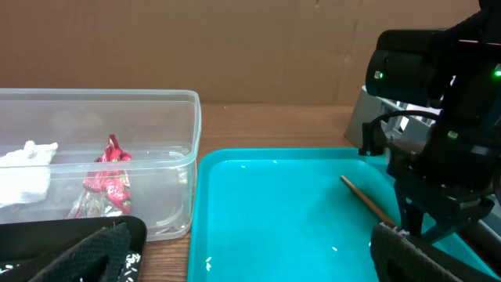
distance from fingertips to the white tissue at (x=25, y=181) = 22.4 cm.
